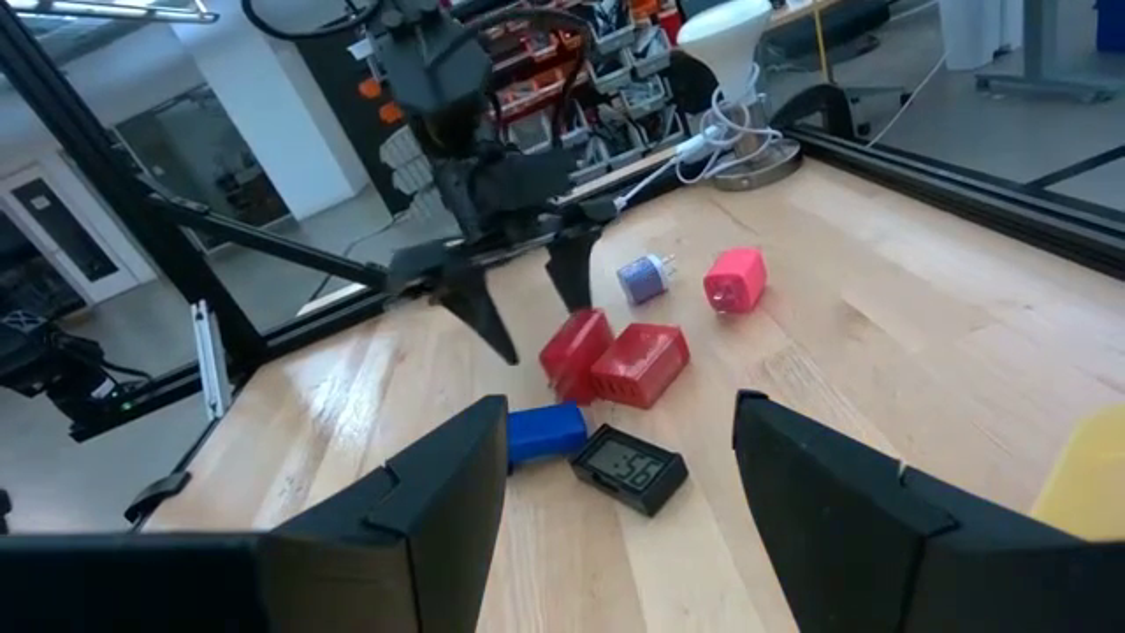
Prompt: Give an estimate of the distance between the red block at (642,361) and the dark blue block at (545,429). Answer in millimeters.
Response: It's about 77 mm.

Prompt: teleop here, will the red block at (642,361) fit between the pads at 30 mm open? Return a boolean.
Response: false

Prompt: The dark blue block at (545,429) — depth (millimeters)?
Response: 355 mm.

